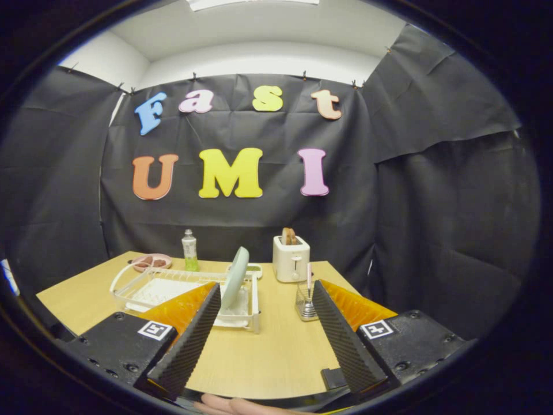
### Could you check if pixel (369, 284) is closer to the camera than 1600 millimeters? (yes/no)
yes

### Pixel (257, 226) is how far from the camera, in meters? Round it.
around 1.01 meters

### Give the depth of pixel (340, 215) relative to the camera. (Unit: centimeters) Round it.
around 107 centimeters

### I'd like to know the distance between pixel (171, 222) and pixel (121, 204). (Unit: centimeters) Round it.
around 41 centimeters

